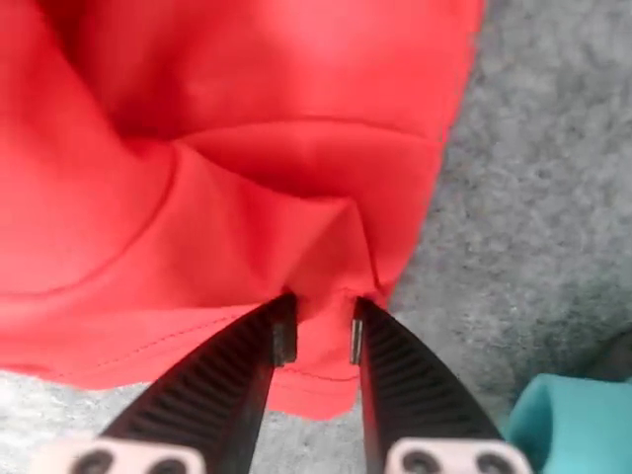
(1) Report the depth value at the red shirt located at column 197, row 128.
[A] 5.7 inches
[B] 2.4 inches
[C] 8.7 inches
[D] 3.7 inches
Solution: D
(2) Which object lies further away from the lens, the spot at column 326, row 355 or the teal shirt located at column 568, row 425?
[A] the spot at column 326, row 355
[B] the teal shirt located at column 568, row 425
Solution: A
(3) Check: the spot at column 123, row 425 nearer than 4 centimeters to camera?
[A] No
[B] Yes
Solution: A
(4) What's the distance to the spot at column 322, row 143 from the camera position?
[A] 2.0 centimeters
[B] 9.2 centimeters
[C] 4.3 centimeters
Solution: B
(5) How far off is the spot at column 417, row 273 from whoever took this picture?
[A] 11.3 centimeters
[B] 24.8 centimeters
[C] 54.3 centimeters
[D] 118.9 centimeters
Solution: A
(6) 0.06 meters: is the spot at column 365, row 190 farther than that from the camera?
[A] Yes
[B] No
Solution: A
